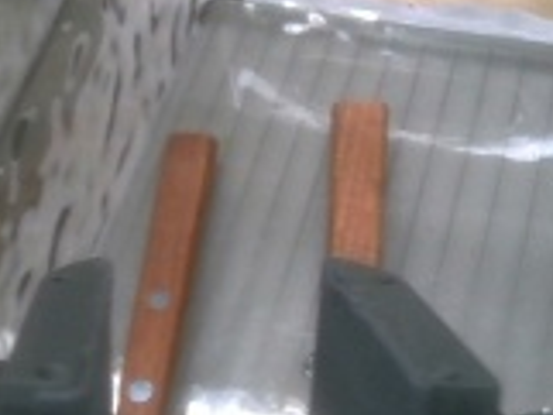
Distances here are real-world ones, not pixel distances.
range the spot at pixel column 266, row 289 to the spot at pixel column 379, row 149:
5.3 centimetres.
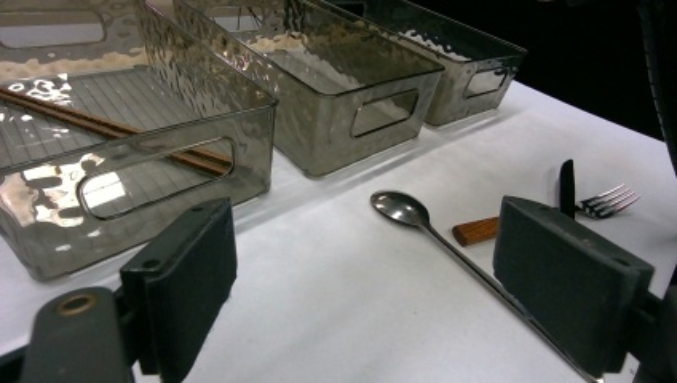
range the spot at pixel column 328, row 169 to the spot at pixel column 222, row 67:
11.3 centimetres.
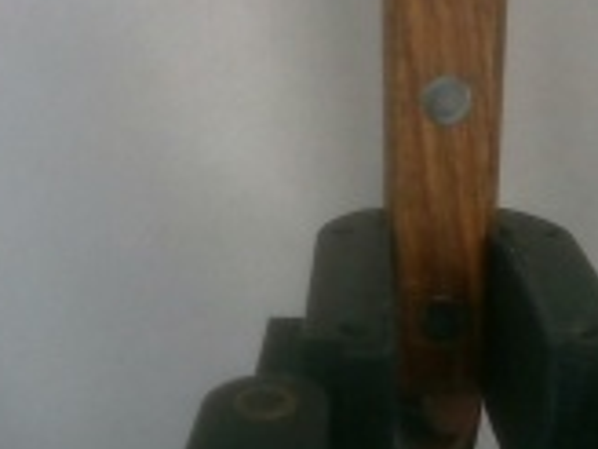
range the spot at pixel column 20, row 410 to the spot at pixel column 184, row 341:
3.1 centimetres.
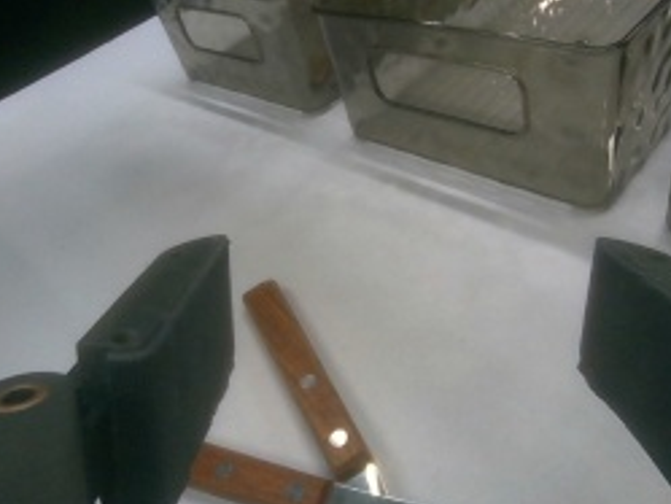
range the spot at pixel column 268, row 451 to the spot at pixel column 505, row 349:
9.2 centimetres.
